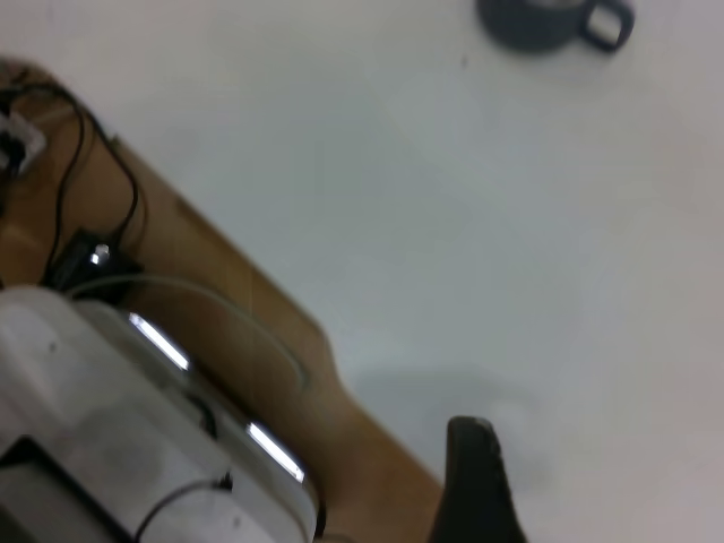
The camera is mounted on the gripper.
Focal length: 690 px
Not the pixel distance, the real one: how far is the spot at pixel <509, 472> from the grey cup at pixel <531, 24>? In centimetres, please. 33.9
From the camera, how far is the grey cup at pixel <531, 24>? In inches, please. 20.2
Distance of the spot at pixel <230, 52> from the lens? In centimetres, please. 57.9
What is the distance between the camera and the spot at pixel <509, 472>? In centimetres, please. 53.5
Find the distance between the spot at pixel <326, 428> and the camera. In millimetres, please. 551
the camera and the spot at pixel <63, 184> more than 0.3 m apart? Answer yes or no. Yes
